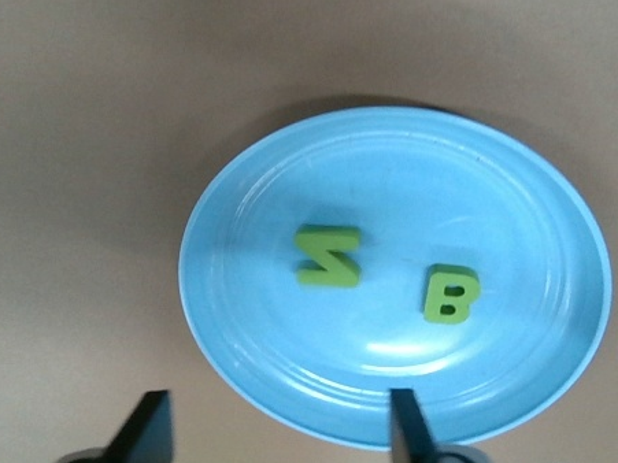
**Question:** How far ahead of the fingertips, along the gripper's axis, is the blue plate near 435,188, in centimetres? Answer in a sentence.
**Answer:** In the gripper's forward direction, the gap from the tips to the blue plate near 435,188 measures 8.1 centimetres.

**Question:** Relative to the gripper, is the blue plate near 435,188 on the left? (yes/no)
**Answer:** no

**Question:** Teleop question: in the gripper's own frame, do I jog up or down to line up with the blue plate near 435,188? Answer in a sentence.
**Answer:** For pointing at the blue plate near 435,188, the required vertical shift in the end effector's frame is up.

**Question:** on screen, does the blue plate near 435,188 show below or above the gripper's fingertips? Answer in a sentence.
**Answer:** In the camera image, the blue plate near 435,188 is above the gripper's fingertips.

